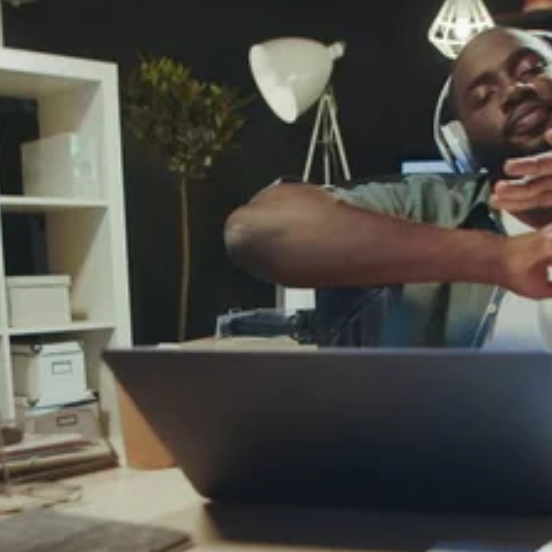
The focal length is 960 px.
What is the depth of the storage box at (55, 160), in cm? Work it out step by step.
Opposite edges: (21, 165), (98, 165)
Physical size ≈ 26.2 cm
Size in pixels = 98 - 21 = 77 px
Distance from the camera = focal length · physical size / size in pixels = 960 · 26.2 / 77 = 326.6 cm
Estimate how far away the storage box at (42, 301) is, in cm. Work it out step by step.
Opposite edges: (7, 301), (70, 301)
Physical size ≈ 21.0 cm
Size in pixels = 70 - 7 = 63 px
Distance from the camera = focal length · physical size / size in pixels = 960 · 21.0 / 63 = 320.0 cm
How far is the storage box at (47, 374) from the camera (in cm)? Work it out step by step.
Opposite edges: (12, 375), (87, 375)
Physical size ≈ 24.8 cm
Size in pixels = 87 - 12 = 75 px
Distance from the camera = focal length · physical size / size in pixels = 960 · 24.8 / 75 = 317.4 cm
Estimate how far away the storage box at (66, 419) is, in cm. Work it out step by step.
Opposite edges: (17, 419), (102, 417)
Physical size ≈ 11.2 cm
Size in pixels = √((102 - 17)² + (419 - 417)²) = 85 px
Distance from the camera = focal length · physical size / size in pixels = 960 · 11.2 / 85 = 126.5 cm
